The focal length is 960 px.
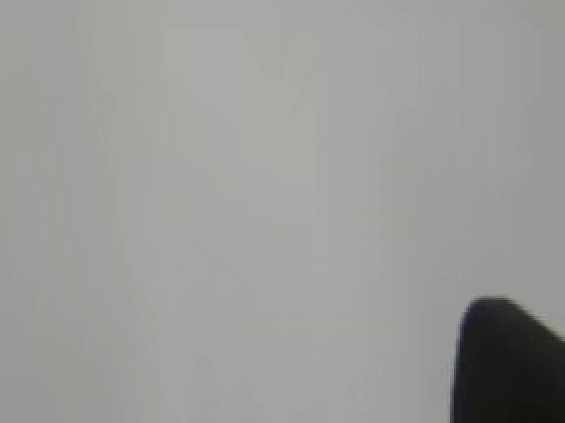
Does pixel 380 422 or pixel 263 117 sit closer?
pixel 380 422

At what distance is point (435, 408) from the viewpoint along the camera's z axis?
0.38m

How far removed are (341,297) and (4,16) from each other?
23.5 centimetres

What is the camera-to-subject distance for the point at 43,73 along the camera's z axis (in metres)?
0.47

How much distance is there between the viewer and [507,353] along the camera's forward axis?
10.9 cm

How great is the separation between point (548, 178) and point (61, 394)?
0.23 m

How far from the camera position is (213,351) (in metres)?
0.39

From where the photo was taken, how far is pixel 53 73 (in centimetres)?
47.1

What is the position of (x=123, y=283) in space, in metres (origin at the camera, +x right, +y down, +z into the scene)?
(-0.067, 0.030, 0.404)

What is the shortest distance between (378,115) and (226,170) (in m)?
0.08

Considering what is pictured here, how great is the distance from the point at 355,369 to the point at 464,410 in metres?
0.27

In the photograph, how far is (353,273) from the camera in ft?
1.36

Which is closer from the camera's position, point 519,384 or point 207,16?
point 519,384

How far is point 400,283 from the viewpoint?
41.4 cm

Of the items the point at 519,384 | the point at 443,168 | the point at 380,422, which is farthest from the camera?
the point at 443,168

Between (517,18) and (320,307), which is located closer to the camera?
(320,307)

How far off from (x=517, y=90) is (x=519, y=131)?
2.7 centimetres

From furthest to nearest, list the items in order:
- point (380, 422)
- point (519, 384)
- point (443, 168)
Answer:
point (443, 168)
point (380, 422)
point (519, 384)

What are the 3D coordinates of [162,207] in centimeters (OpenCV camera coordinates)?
(-5.3, -0.1, 42.8)

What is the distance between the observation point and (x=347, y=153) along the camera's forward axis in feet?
1.49

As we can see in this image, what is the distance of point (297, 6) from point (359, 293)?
17.6 centimetres

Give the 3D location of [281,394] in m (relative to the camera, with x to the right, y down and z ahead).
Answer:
(-0.001, 0.069, 0.382)

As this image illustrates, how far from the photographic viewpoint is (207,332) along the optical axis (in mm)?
394
